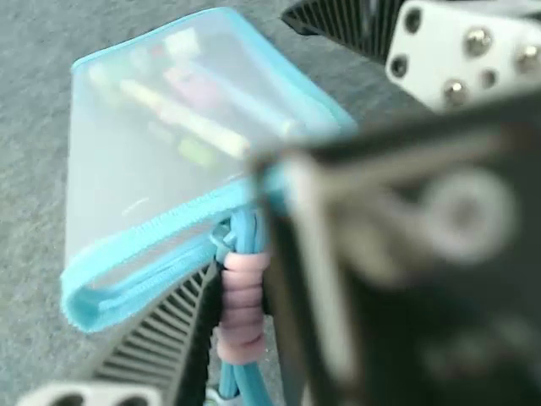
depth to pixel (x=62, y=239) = 0.25 m
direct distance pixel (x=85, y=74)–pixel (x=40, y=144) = 0.06 m
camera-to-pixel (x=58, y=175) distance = 0.26 m
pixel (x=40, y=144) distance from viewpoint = 0.27 m
